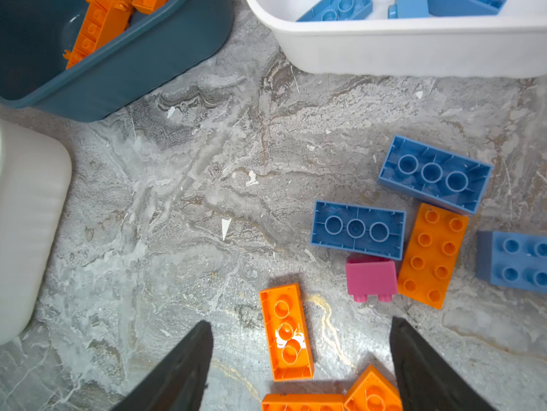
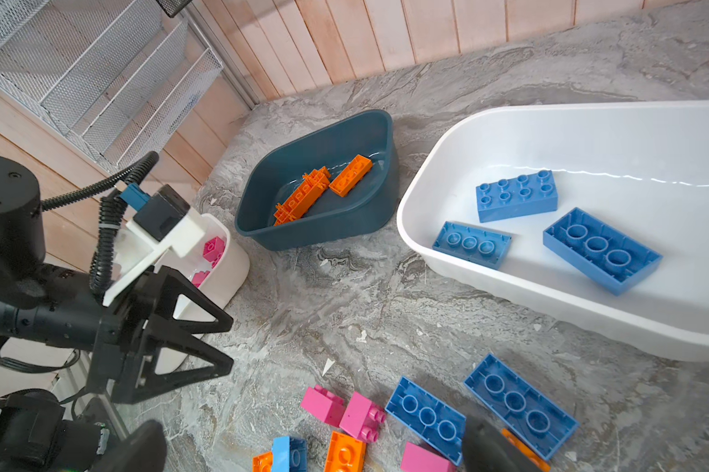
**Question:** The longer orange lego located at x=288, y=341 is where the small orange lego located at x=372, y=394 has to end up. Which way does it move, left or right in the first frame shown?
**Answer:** left

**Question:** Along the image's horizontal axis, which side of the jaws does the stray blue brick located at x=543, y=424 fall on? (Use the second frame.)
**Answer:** right

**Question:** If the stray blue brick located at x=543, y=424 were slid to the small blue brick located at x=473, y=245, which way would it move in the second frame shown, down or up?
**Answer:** up

